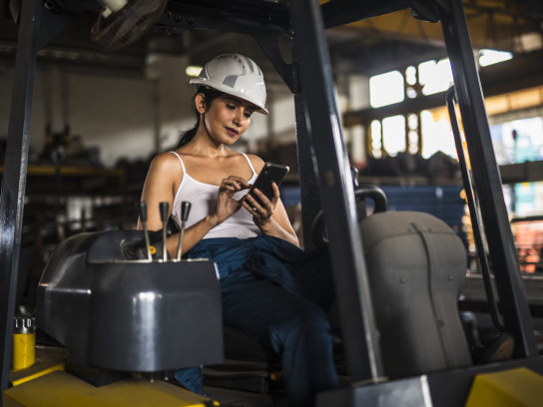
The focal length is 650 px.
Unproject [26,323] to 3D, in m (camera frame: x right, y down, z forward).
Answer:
(-0.89, 0.44, 2.38)

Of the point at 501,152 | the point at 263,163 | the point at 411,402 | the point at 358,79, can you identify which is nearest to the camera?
the point at 411,402

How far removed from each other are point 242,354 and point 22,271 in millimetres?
5174

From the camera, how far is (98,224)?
8614mm

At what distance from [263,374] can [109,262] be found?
1.92 feet

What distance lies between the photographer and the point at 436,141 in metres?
15.9

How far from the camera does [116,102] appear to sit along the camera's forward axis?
1647cm

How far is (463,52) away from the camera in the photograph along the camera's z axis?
7.36 feet

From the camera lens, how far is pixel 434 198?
7437mm

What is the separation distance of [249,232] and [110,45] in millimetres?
939

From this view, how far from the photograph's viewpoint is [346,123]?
13.9 meters

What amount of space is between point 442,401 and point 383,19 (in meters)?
9.13

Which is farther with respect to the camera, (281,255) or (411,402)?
(281,255)

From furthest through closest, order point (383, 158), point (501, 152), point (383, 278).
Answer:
point (501, 152), point (383, 158), point (383, 278)

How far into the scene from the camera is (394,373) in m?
1.91

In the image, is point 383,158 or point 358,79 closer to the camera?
point 383,158

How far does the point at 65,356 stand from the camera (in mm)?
2340

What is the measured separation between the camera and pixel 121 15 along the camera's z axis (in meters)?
1.79

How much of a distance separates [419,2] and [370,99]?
56.4 ft

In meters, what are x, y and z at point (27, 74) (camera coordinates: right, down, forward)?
(-0.83, -0.44, 2.24)

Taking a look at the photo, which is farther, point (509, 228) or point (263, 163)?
point (263, 163)

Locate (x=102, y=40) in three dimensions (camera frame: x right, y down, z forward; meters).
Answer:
(-0.49, -0.47, 1.88)

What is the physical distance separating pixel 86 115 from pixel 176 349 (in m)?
15.2
